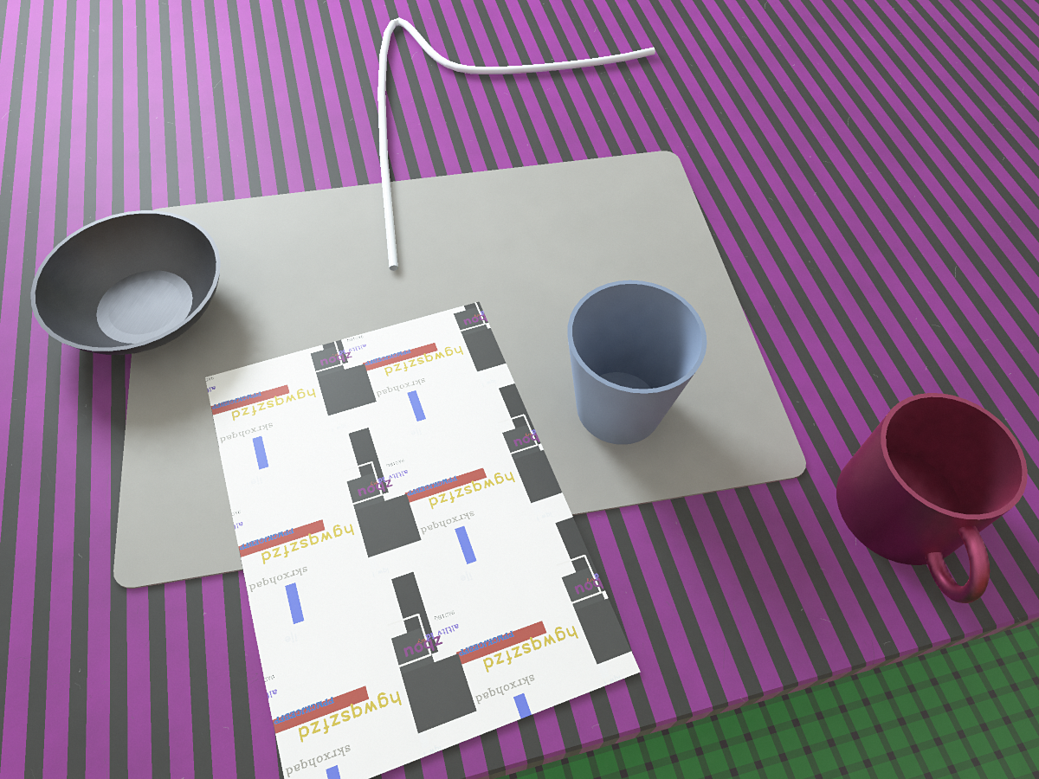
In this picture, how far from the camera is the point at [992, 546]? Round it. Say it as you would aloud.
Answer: fifty-three centimetres
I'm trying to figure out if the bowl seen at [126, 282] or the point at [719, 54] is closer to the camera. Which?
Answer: the bowl seen at [126, 282]
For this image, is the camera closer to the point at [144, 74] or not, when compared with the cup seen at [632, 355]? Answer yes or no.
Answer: no
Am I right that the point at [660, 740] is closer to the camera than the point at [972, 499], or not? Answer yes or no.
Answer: no
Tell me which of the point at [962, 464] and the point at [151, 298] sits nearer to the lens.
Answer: the point at [962, 464]
